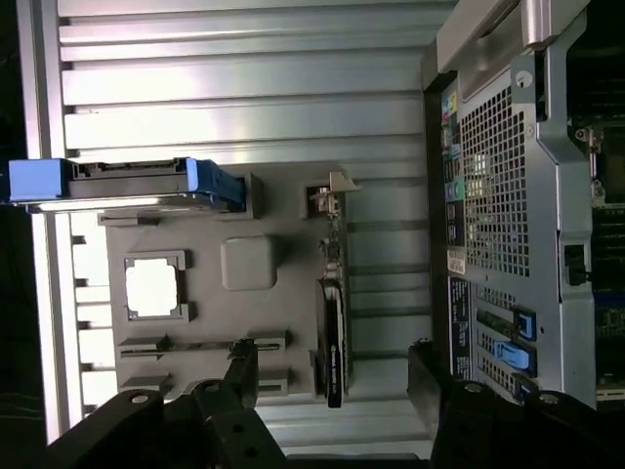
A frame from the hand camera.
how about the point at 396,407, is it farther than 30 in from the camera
no

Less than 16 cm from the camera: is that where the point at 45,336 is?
no

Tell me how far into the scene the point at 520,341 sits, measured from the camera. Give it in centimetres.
From where the picture was taken, the point at 520,341 is about 22.3 cm away.

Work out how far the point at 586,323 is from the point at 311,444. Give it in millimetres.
The actual distance between the point at 586,323 and the point at 311,444 is close to 270 mm.

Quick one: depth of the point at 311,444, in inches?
The distance between the lens and the point at 311,444 is 14.3 in.

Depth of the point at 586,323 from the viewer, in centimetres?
Looking through the camera, the point at 586,323 is about 18.7 cm away.

